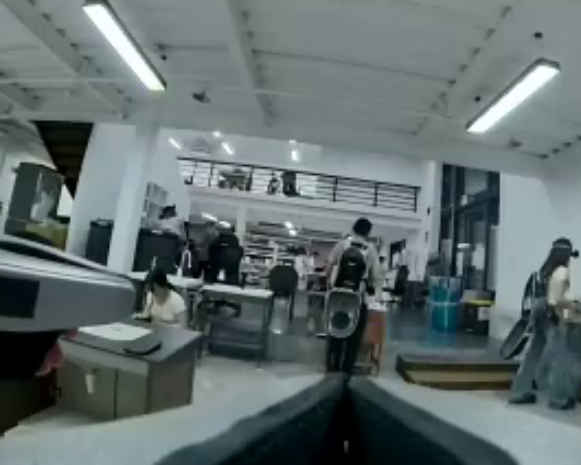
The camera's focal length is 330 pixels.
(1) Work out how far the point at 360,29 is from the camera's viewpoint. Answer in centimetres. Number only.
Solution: 233
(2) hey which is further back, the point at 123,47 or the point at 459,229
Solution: point at 459,229
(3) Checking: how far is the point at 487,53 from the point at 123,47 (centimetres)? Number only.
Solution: 301
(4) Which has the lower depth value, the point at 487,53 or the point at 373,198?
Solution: point at 487,53
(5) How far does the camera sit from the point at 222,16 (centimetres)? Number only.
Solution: 221
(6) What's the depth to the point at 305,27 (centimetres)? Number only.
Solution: 244
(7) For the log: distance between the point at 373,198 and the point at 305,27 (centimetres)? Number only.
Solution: 332
